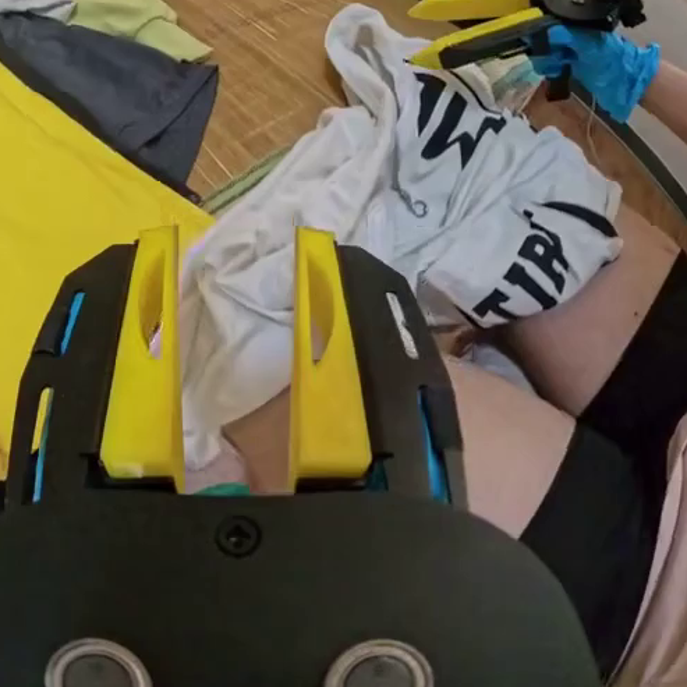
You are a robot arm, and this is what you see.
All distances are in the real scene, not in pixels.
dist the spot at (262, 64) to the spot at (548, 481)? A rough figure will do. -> approx 40 cm
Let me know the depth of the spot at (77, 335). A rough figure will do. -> Close to 7 cm.
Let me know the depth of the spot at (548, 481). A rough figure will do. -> It's about 22 cm away.
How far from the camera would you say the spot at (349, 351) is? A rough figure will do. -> Approximately 9 cm.
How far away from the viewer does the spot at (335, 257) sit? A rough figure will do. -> Around 11 cm.
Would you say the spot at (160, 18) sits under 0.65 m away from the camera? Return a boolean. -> true
